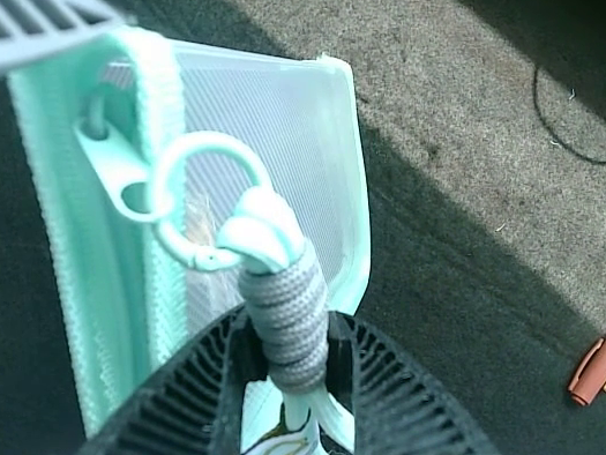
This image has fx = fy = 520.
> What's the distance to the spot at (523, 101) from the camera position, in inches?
~13.1 in
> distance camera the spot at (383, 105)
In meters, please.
~0.327 m
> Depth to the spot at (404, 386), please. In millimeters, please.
~100 mm
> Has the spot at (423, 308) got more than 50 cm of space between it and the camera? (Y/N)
N
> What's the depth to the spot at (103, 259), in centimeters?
~12.4 cm
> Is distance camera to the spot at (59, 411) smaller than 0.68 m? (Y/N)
Y
